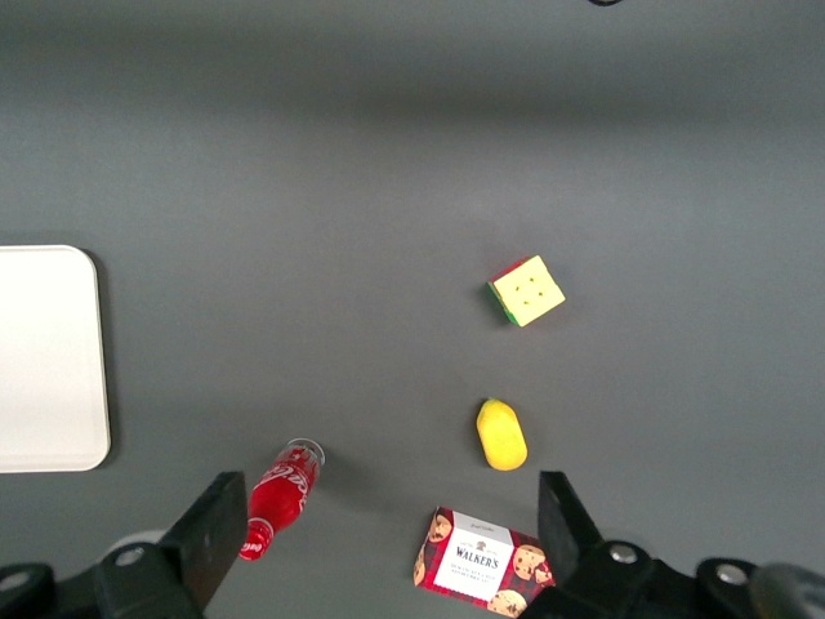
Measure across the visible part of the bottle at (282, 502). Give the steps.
Physical size ≈ 5.1 cm
Opposite edges: (257, 484), (298, 514)
Size in the image = √((298 - 257)² + (514 - 484)²) = 51 px
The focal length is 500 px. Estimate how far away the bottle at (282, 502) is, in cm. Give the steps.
Distance from the camera = focal length · physical size / size in the image = 500 · 5.1 / 51 = 50.0 cm
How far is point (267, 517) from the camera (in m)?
0.452
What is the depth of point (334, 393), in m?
0.589
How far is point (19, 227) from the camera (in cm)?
56.2
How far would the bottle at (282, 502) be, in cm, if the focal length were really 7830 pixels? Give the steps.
Distance from the camera = focal length · physical size / size in the image = 7830 · 5.1 / 51 = 783.0 cm
